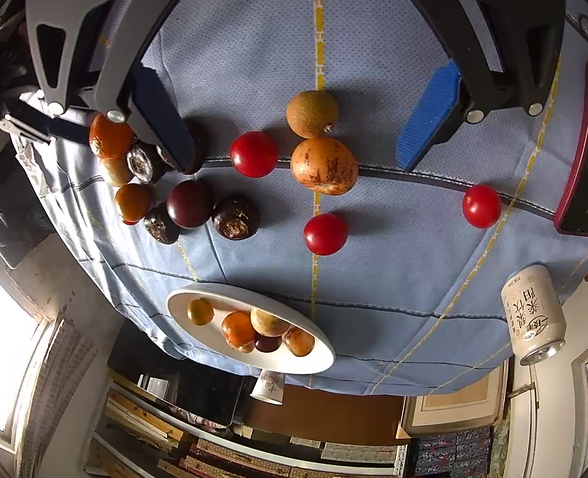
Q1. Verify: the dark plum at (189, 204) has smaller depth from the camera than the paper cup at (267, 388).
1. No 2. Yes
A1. 2

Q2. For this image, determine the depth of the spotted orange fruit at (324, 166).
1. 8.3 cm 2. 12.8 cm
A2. 2

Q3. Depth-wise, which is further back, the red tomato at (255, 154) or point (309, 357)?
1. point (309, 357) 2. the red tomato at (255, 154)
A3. 1

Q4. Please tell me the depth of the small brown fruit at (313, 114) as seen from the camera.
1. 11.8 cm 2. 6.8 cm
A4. 1

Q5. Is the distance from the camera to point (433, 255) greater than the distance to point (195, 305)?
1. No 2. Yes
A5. 1

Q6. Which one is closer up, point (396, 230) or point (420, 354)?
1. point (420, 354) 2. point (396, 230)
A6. 2

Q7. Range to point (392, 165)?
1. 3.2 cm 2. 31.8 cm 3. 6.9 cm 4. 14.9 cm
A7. 4

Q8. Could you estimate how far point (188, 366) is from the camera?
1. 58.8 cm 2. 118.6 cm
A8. 2

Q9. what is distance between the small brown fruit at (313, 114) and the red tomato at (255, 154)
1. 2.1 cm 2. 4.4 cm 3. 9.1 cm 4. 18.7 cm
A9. 2

